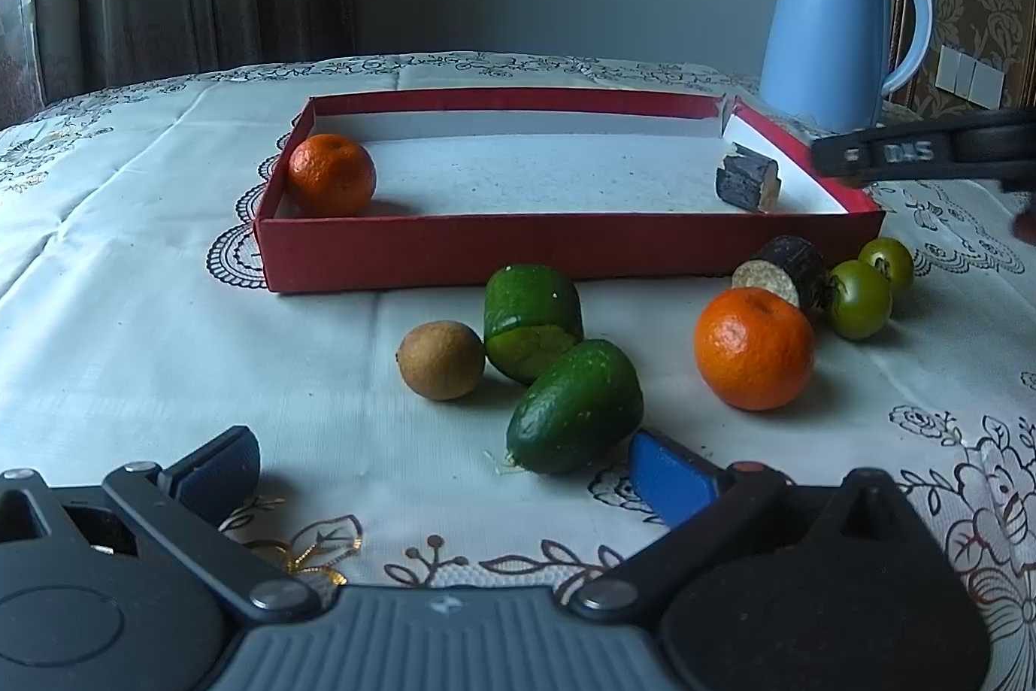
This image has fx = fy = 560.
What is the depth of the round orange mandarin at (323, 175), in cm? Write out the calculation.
Physical size ~ 4.3 cm
Edge pixels: (287, 173), (376, 179)
Size in the image = sqrt((376 - 287)**2 + (179 - 173)**2) = 89 px
Depth = focal length * physical size / size in the image = 560 * 4.3 / 89 = 27.1 cm
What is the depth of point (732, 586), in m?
0.057
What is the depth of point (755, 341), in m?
0.158
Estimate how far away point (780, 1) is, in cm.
48.8
